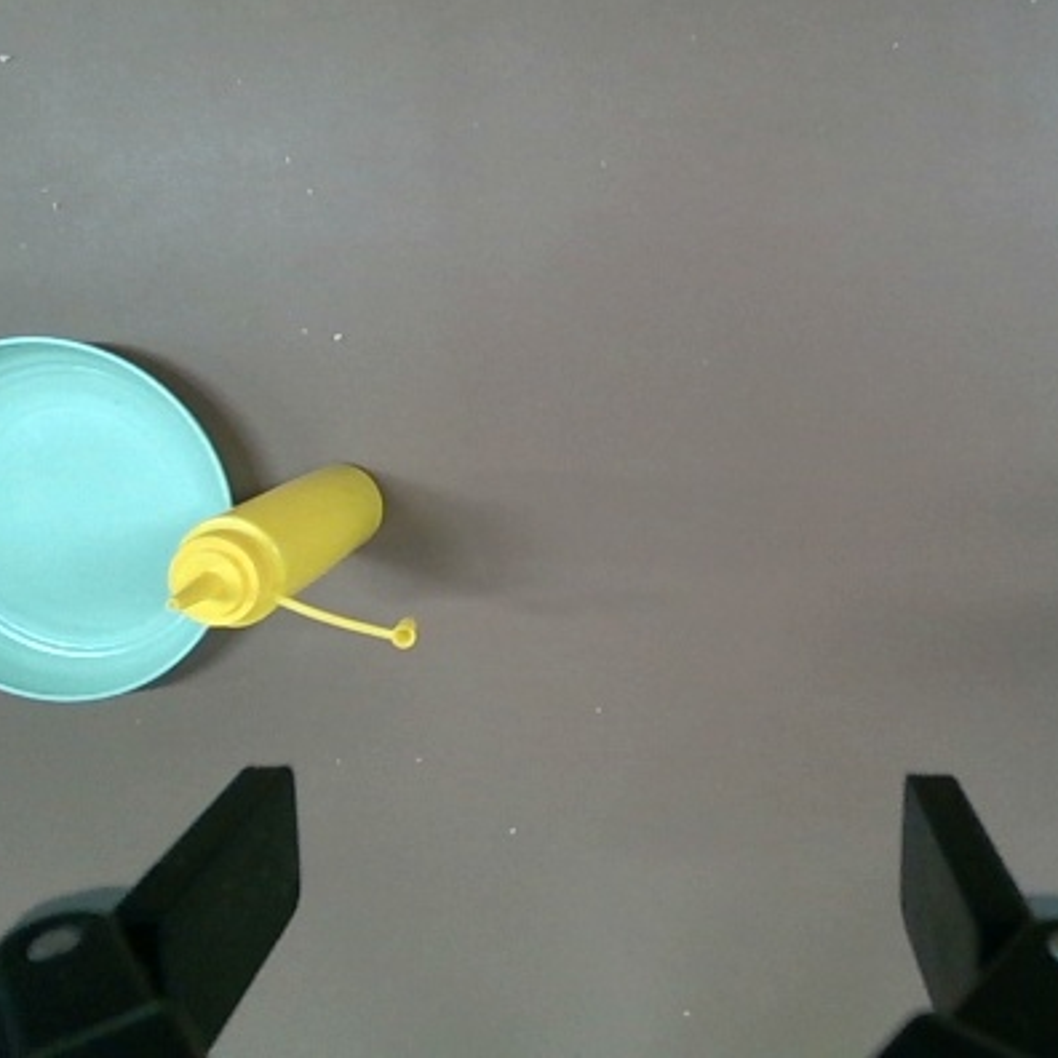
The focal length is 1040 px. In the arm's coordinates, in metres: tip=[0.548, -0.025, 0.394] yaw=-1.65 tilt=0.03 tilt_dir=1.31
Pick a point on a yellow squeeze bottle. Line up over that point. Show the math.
Yellow squeeze bottle: at (247, 562)
Going straight down, the gripper lands at: (673, 452)
Error right in the image: about -0.169 m
Error up in the image: about -0.022 m
Image right, in the arm's axes = (cos(yaw), sin(yaw)) = (cos(-1.65), sin(-1.65)) = (-0.079, -0.997)
Image up, in the arm's axes = (-sin(yaw), cos(yaw)) = (0.997, -0.079)
Move = error right * image right + error up * image up = -0.169 * (-0.079, -0.997) + (-0.022) * (0.997, -0.079) = (-0.009, 0.170) m
Target = tip + move = (0.548, -0.025) + (-0.009, 0.170) = (0.539, 0.145) m
Length of the move = sqrt((-0.009)^2 + 0.170^2) = 0.170 m
Lined up before the move (within 0.02 m)? 0.170 >= 0.02, so no
